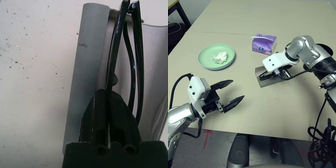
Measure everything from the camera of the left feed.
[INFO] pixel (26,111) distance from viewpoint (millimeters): 151
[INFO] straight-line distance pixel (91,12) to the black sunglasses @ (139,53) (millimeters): 55
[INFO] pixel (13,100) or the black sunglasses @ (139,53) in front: black sunglasses @ (139,53)
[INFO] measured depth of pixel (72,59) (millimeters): 141
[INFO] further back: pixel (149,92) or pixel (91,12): pixel (149,92)
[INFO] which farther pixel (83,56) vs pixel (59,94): pixel (59,94)
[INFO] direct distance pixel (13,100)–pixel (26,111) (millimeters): 18
